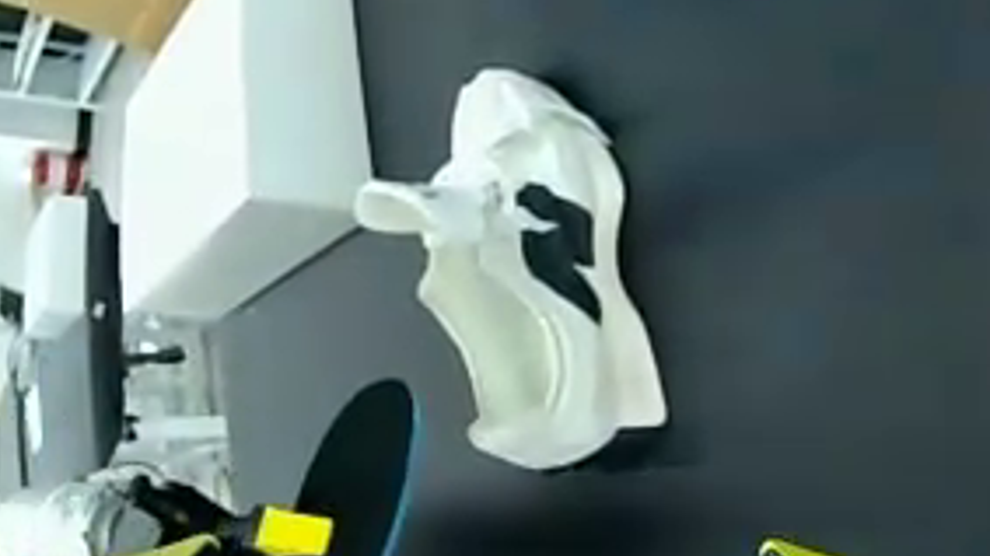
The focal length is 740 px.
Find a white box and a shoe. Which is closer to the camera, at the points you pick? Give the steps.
White box: pixel (246, 117), depth: about 61.8 cm
Shoe: pixel (515, 218), depth: about 45.5 cm
Compare the depths: 45.5 < 61.8
Closer to the camera: shoe
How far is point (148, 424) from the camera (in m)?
1.681
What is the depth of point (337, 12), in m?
0.736
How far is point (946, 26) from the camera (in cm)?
33.6
